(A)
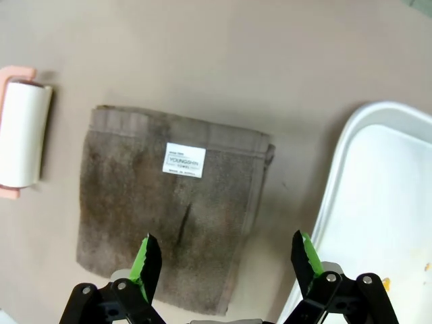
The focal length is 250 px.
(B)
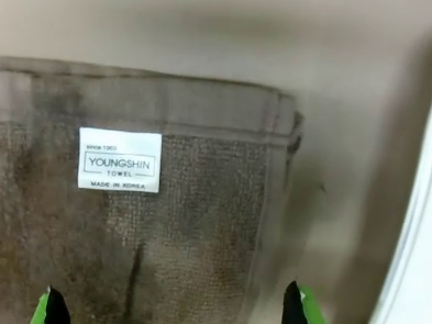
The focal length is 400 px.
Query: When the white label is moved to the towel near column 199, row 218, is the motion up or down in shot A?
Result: Down
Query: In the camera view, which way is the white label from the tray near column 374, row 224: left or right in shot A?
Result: Left
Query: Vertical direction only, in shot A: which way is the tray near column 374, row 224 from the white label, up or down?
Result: Down
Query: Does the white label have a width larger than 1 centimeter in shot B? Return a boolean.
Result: True
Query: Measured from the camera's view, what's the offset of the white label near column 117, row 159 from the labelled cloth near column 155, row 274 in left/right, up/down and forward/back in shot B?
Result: Left by 1.4 centimeters, up by 4.6 centimeters, back by 1.2 centimeters
